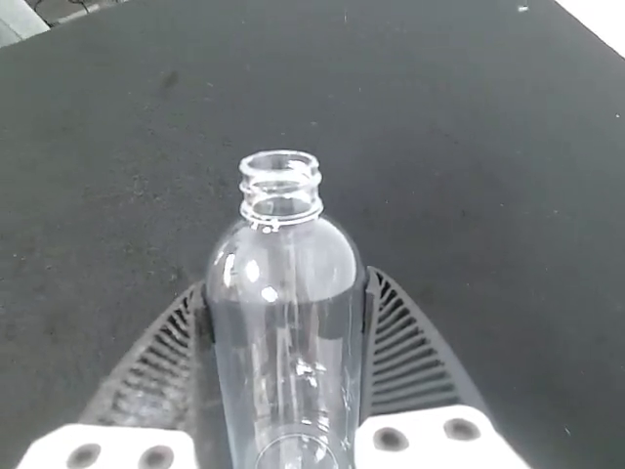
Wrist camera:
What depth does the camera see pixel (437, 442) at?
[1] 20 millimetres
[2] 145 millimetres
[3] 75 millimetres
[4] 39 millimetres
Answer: 3
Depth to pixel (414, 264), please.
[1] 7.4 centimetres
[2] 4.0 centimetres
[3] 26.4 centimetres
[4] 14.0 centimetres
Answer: 3
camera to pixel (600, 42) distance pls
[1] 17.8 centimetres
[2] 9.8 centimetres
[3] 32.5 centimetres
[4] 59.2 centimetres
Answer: 3
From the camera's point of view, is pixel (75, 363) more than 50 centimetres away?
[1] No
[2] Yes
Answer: 1
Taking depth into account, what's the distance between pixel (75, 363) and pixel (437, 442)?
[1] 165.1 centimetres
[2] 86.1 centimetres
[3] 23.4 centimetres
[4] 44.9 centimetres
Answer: 3
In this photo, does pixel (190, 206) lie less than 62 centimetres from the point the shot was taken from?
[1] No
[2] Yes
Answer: 2
